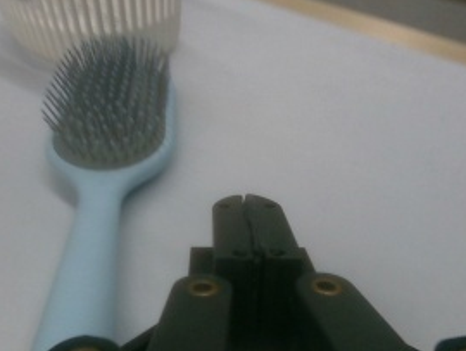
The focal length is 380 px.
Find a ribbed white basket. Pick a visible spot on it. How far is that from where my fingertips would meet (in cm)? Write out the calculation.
Where the fingertips would meet: pixel (239, 222), depth ≈ 11.2 cm
Ribbed white basket: pixel (54, 19), depth ≈ 25.6 cm
Forward = object depth - fingertip depth = 25.6 - 11.2 = 14.4 cm
Right of the fingertips ≈ -11.6 cm
Down from the fingertips ≈ -13.0 cm
Total distance = √(forward² + right² + down²) = √(14.4² + (-11.6)² + (-13.0)²) = 22.6 cm
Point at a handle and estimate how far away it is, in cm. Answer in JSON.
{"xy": [80, 312], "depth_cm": 14.0}
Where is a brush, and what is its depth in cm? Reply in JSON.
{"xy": [109, 97], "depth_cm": 20.9}
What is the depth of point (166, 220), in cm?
20.0
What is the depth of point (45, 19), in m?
0.258
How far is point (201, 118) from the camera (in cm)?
25.8
